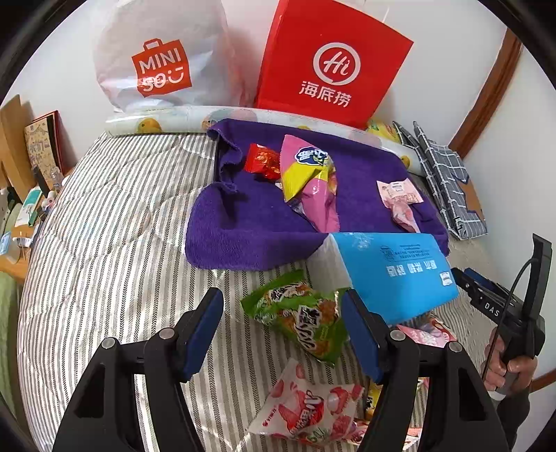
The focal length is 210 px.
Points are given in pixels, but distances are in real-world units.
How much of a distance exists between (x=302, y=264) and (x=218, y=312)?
122 millimetres

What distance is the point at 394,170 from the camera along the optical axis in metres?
0.357

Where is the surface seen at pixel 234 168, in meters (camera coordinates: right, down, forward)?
(-0.058, -0.084, 0.249)

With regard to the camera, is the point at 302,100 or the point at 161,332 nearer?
the point at 161,332

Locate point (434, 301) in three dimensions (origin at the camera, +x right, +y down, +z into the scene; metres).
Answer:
(0.143, 0.061, 0.157)

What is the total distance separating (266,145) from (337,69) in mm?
193

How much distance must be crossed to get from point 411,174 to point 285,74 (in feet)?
1.186

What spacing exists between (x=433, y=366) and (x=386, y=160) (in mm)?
394

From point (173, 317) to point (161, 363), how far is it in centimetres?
11.0

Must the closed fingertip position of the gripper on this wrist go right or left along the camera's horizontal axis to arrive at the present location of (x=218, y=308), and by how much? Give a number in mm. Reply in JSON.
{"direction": "left", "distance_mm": 33}

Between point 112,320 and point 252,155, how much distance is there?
0.231 m

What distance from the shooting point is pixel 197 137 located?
29.3cm

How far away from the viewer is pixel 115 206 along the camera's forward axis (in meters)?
0.189

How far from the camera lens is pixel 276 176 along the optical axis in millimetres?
244

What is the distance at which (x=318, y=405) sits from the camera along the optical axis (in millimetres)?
112

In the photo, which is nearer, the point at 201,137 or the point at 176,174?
the point at 176,174

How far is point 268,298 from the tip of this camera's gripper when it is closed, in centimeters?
3.1

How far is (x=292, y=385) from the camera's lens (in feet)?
0.420

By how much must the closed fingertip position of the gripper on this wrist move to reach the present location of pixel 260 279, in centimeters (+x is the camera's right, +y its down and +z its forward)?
(-2.0, 0.4, 6.2)

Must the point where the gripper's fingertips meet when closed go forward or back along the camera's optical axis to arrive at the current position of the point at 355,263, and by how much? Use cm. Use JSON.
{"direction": "forward", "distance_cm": 2.5}

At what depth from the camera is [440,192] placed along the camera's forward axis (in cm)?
36.4

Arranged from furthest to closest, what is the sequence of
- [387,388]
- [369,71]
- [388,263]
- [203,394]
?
1. [369,71]
2. [388,263]
3. [203,394]
4. [387,388]

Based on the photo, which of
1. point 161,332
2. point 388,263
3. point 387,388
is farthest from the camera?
point 388,263

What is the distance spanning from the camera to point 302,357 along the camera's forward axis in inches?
6.25

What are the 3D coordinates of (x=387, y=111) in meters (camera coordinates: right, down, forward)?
(0.288, -0.345, 0.462)

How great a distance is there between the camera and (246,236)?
0.170m
